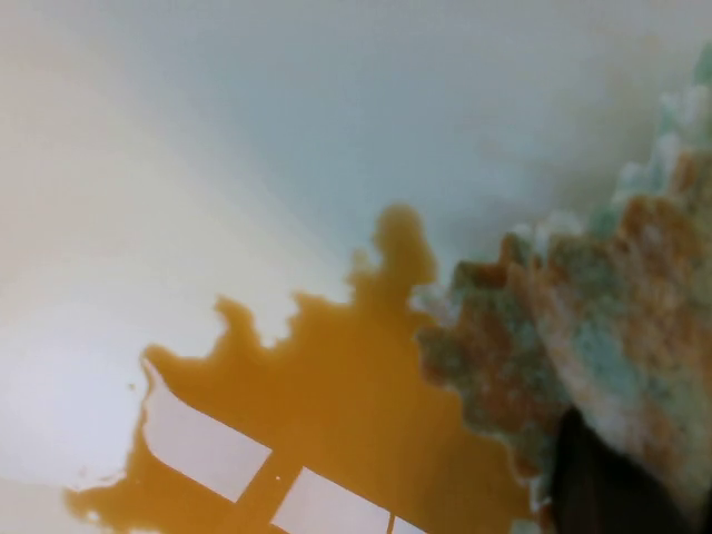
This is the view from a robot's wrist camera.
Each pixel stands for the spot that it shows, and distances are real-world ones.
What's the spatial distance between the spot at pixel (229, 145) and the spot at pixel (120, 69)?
32 mm

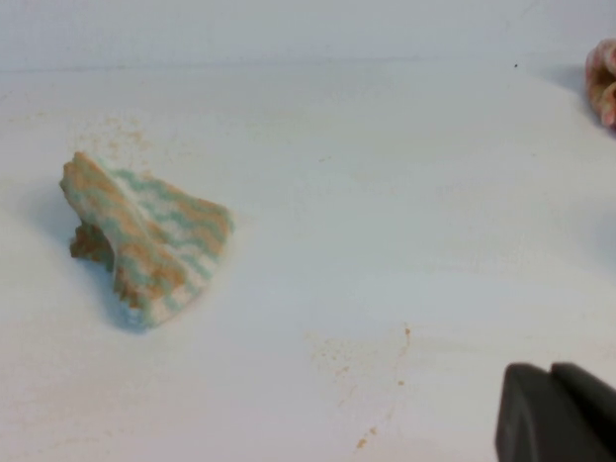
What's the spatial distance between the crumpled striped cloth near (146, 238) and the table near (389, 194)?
164 mm

